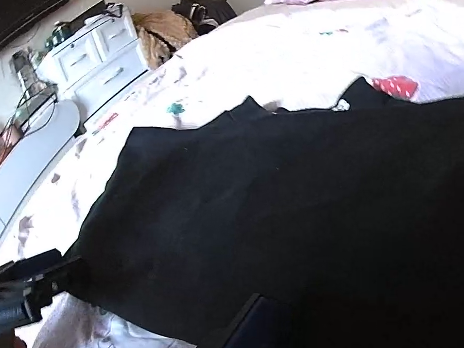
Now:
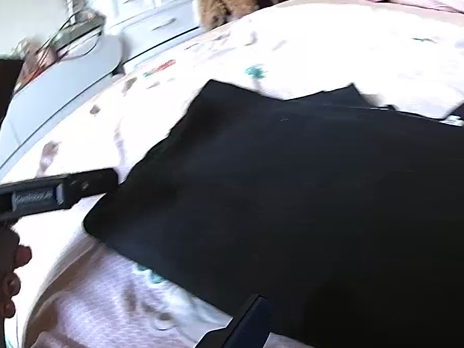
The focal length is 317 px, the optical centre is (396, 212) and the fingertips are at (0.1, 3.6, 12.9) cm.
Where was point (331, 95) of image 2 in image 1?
[233, 113]
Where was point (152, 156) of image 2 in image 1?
[94, 212]
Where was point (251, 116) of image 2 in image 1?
[166, 152]
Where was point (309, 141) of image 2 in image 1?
[207, 163]
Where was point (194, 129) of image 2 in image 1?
[124, 178]
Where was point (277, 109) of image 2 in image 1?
[184, 141]
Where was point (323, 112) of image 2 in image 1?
[218, 132]
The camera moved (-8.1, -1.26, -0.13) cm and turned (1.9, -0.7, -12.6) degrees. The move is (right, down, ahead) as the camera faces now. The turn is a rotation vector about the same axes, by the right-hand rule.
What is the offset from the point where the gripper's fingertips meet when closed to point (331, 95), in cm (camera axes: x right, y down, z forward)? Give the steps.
In image 1: (233, 113)
Lens distortion: too large to triangulate
Depth ≈ 30.8 cm
Right of the camera ≈ -6.7 cm
Down from the camera ≈ -12.1 cm
From the fingertips = (right, down, depth) − fingertips = (-6.7, -12.1, 30.8) − (0.1, 3.6, 12.9) = (-6.8, -15.7, 17.9) cm
Between the fingers? no
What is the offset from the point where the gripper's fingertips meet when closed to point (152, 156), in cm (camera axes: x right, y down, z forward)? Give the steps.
In image 1: (94, 212)
Lens distortion: too large to triangulate
Depth ≈ 22.6 cm
Right of the camera ≈ -22.6 cm
Down from the camera ≈ -5.2 cm
From the fingertips = (right, down, depth) − fingertips = (-22.6, -5.2, 22.6) − (0.1, 3.6, 12.9) = (-22.7, -8.8, 9.7) cm
Between the fingers? no
